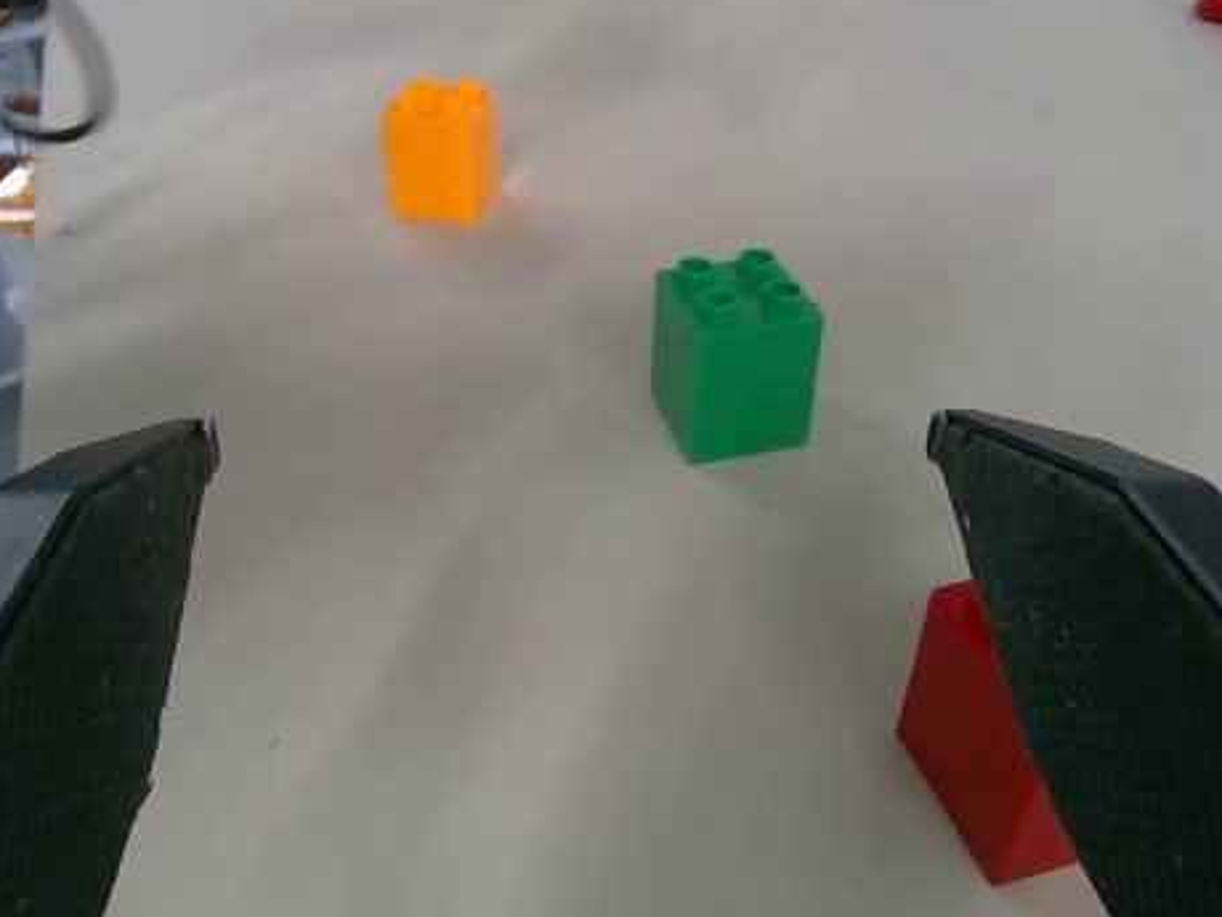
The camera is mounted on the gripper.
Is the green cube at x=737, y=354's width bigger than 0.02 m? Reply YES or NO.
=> YES.
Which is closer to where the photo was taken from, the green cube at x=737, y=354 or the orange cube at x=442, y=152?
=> The green cube.
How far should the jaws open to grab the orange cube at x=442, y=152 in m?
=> About 0.042 m.
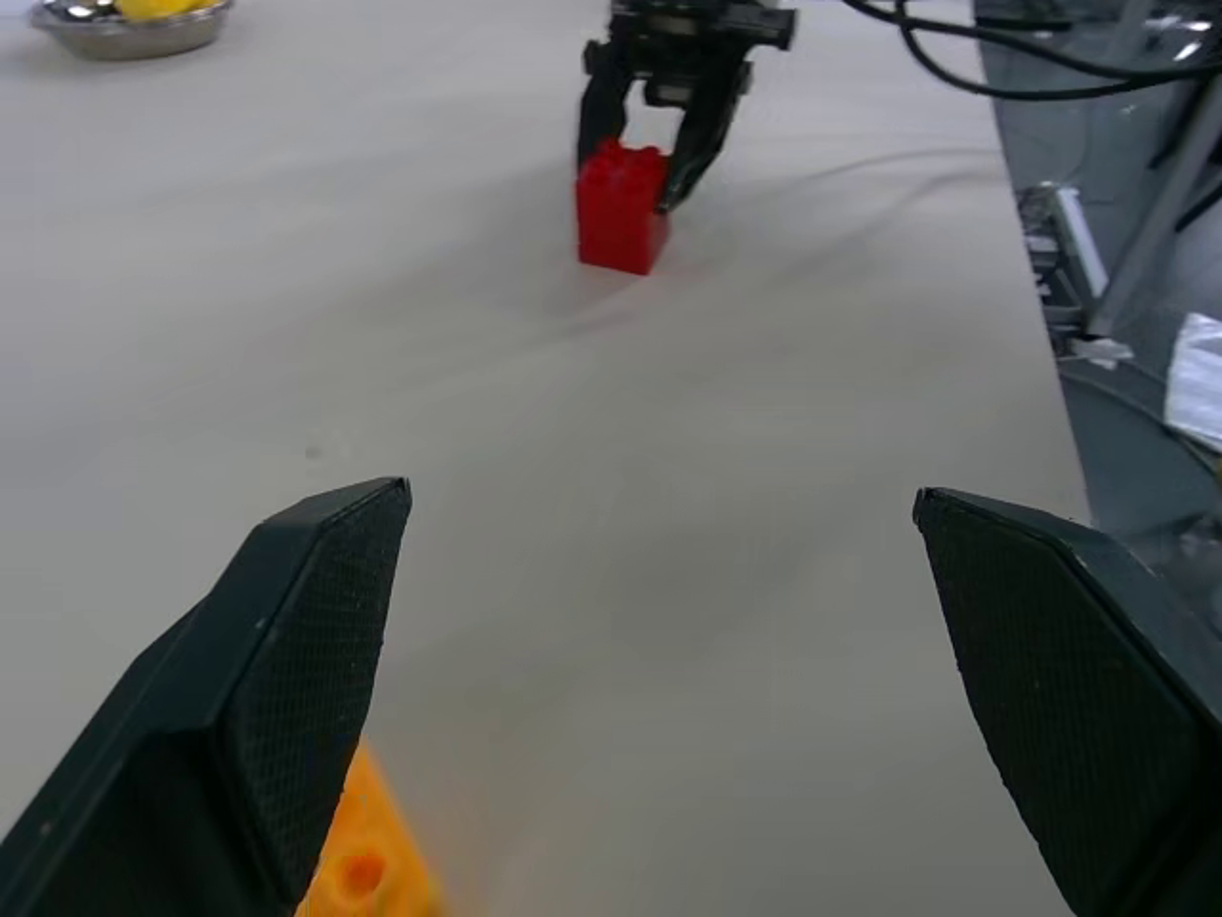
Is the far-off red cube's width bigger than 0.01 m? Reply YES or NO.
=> YES.
